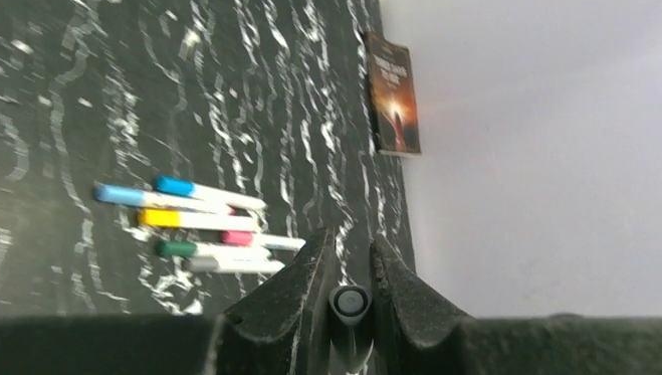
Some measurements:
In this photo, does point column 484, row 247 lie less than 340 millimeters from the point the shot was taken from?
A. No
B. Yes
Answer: A
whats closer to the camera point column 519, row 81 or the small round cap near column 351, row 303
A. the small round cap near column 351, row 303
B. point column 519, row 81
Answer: A
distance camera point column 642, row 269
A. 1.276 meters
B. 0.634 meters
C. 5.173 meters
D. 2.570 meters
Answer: B
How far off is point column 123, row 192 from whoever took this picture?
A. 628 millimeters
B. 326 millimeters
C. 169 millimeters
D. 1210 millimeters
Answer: B
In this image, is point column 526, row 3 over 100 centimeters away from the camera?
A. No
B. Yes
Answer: A
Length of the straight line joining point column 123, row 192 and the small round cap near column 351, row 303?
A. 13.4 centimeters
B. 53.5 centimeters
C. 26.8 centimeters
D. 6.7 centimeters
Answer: C
